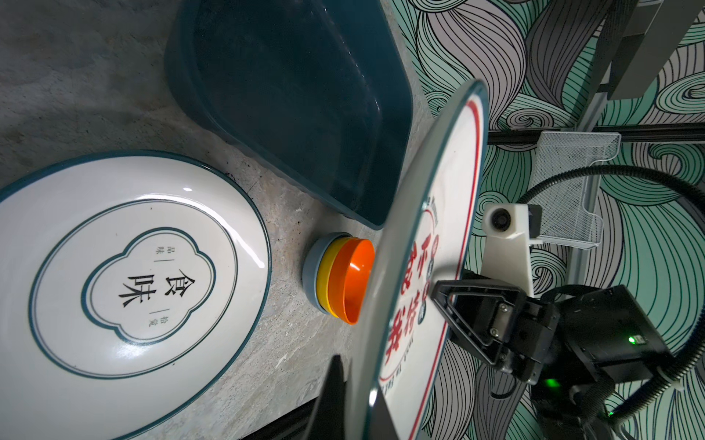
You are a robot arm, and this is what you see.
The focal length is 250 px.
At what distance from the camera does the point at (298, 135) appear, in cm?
It's 32.0 cm away.
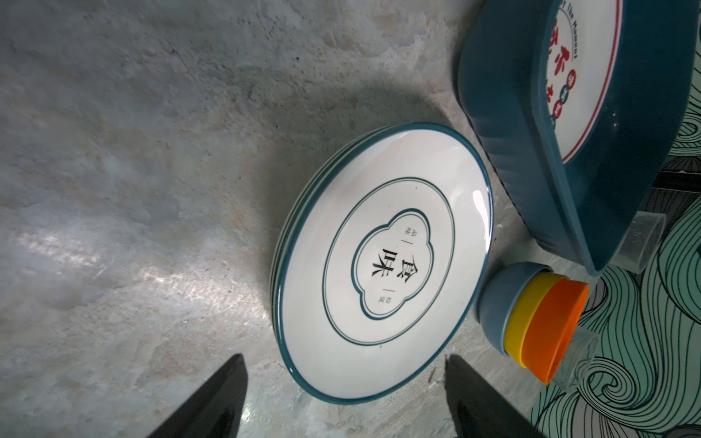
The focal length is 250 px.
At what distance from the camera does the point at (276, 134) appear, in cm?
It's 14.4 cm away.
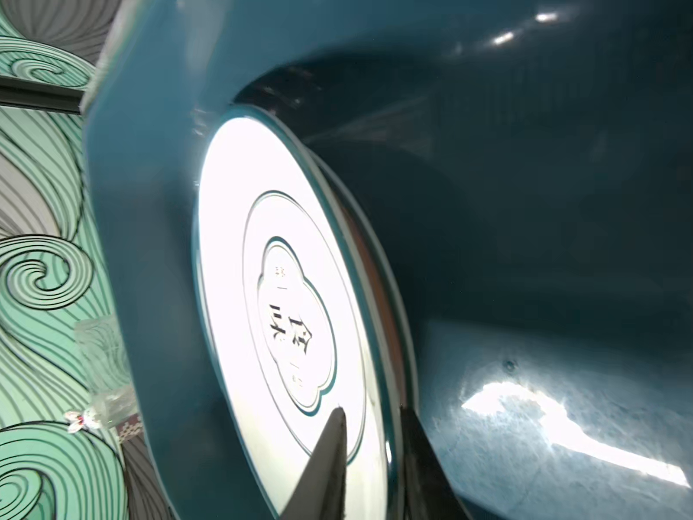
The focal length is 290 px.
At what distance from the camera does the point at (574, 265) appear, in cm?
It's 8.4 cm away.
